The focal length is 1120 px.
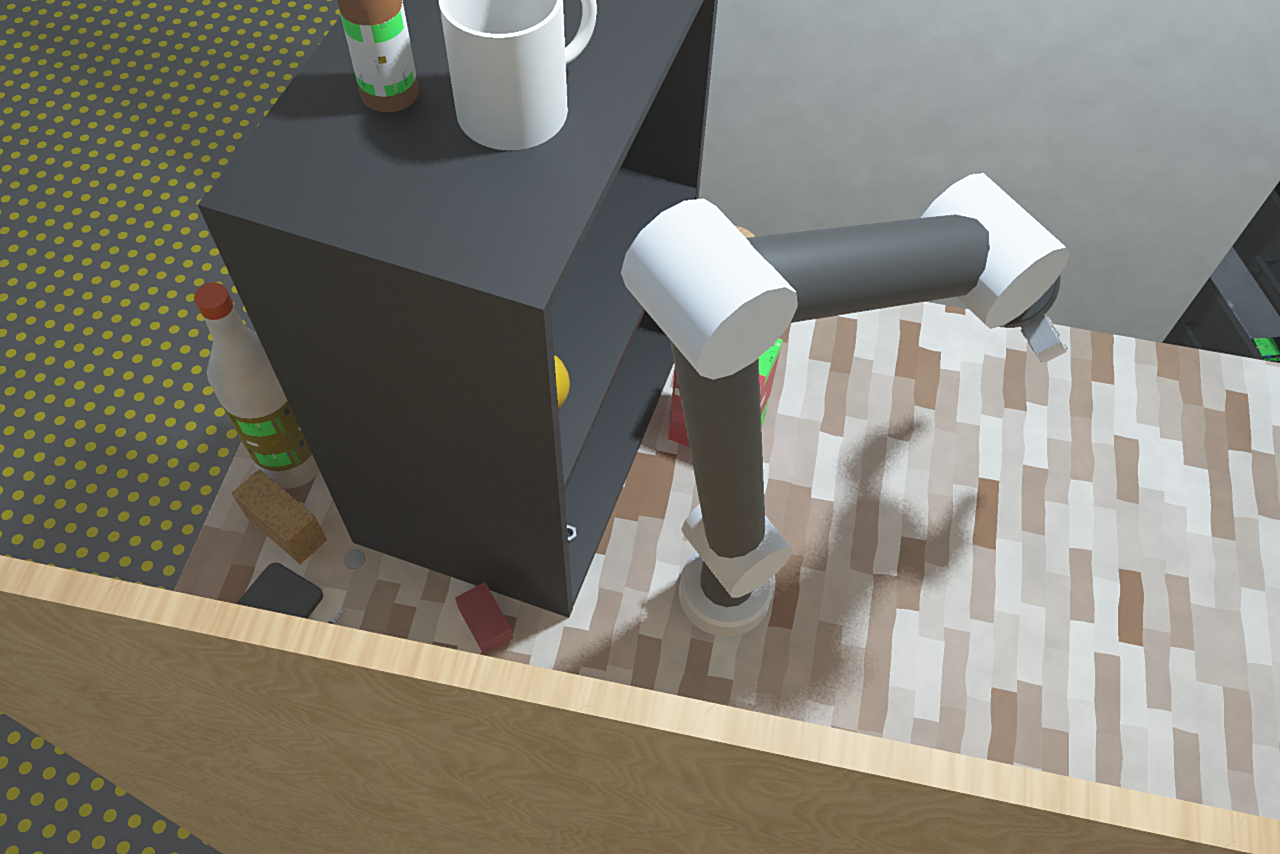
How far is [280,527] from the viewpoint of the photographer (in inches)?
45.78

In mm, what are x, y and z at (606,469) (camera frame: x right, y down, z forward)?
(-38, 48, 1261)

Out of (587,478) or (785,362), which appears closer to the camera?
(587,478)

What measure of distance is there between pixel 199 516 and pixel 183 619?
173.2 centimetres

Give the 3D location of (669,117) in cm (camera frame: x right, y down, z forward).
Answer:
(2.8, -29.4, 106.5)

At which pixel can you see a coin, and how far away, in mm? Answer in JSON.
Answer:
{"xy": [354, 559], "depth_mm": 1208}

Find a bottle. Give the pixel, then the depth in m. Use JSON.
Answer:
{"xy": [253, 393], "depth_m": 1.092}

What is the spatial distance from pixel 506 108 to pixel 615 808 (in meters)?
0.49

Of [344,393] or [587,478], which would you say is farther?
[587,478]

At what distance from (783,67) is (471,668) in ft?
3.68

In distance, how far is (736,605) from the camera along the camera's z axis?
1.15m

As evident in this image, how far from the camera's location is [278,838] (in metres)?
1.25

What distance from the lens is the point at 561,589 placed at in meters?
1.12

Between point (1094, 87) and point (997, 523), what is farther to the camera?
point (1094, 87)

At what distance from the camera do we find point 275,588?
1182 millimetres

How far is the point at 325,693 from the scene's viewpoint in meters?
0.68

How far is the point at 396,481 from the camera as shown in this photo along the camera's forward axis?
1.04 metres

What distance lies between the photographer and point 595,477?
125.6cm

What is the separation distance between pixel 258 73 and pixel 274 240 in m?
2.39
